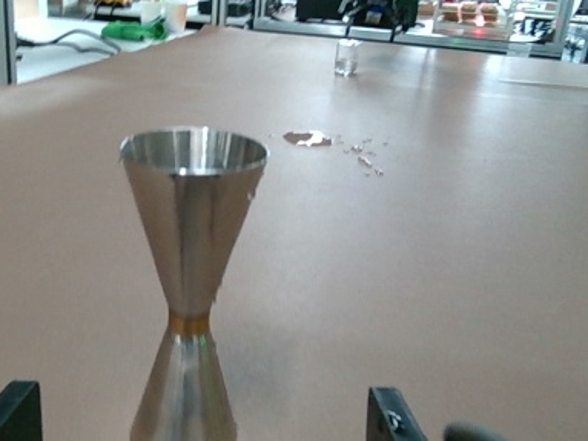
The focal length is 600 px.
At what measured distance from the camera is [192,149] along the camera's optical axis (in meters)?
0.20

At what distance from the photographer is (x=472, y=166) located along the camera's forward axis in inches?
25.10

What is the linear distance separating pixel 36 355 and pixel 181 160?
13.3cm

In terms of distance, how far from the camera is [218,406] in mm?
227

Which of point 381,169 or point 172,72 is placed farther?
point 172,72

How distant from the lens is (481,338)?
32.8cm

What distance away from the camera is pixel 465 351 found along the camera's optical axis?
0.32 meters

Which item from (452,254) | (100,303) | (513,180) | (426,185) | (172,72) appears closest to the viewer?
(100,303)

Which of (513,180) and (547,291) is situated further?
(513,180)

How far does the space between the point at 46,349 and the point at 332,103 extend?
0.67m

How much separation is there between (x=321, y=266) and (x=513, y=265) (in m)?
0.14

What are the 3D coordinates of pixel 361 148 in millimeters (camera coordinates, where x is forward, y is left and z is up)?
(656, -72, 79)

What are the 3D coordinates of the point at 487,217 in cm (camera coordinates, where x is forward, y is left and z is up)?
(50.3, -15.7, 0.3)

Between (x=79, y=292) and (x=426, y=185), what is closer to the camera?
(x=79, y=292)

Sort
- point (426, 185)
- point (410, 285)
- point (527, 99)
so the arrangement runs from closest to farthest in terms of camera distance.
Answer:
point (410, 285)
point (426, 185)
point (527, 99)

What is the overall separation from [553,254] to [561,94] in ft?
2.72

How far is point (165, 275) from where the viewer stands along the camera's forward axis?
196 millimetres

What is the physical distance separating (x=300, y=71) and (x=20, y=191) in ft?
2.54

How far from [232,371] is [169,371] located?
6.5 centimetres

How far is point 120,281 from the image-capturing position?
0.34 metres

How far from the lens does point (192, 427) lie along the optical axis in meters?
0.22

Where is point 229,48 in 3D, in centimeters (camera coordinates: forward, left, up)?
(137.8, 15.3, 40.5)

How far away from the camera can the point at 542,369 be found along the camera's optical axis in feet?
1.01
